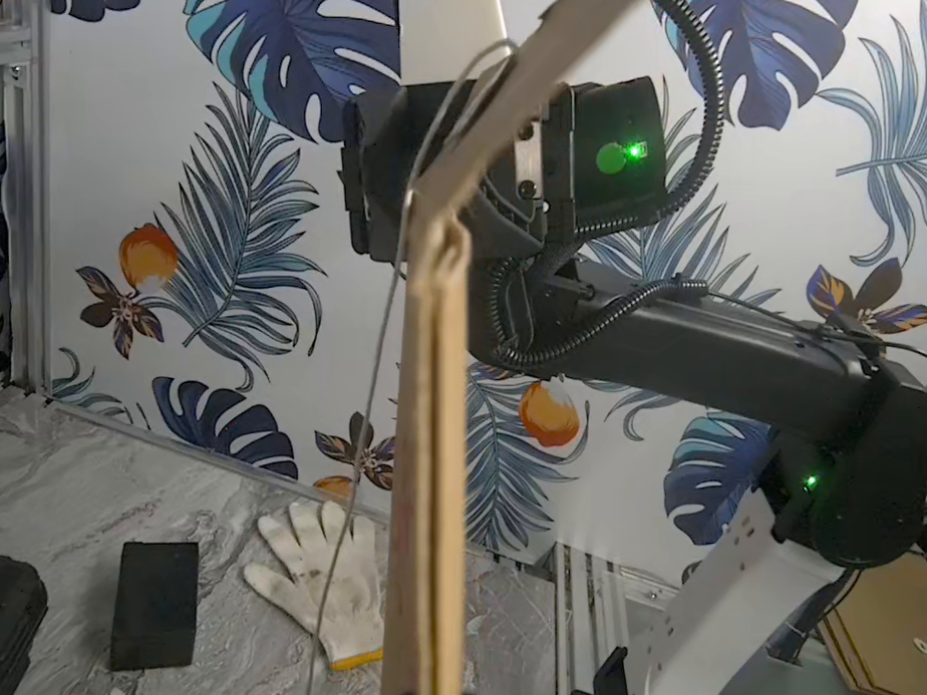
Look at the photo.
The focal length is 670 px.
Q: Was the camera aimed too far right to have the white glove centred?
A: yes
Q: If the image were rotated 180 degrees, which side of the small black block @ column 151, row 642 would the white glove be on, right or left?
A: left
